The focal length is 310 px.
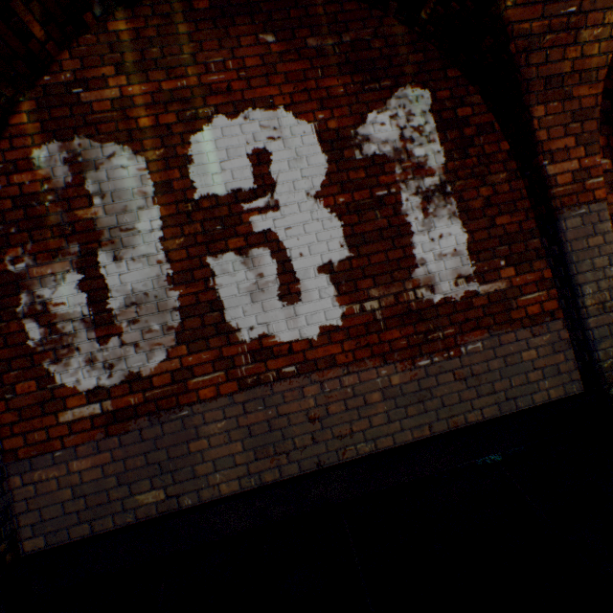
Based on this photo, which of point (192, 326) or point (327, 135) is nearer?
point (192, 326)

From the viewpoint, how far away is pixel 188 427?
2.34 metres

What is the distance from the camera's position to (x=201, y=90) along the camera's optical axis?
8.22 feet

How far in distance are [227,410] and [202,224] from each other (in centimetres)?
148

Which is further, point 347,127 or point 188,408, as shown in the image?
point 347,127

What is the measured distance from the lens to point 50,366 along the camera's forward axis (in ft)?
7.47

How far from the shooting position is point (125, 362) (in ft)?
7.64

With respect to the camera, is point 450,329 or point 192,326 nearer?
point 192,326

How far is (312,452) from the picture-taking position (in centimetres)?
242

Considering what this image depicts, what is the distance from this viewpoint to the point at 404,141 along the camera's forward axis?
265 cm

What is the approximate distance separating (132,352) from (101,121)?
72.5 inches

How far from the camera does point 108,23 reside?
2.47 m

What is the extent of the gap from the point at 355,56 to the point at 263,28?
81cm

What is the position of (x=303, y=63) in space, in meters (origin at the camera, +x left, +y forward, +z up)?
(0.03, 2.60, 2.06)

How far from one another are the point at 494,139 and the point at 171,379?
3417mm

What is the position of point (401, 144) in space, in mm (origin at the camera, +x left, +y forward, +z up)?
(-822, 2643, 1400)

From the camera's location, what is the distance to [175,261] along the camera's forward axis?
2.41 m

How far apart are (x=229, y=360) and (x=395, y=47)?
3046 millimetres

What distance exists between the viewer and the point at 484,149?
8.90ft

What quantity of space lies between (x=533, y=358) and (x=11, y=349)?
4.15 metres

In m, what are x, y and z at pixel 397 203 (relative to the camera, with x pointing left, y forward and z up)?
(-0.77, 2.61, 0.88)
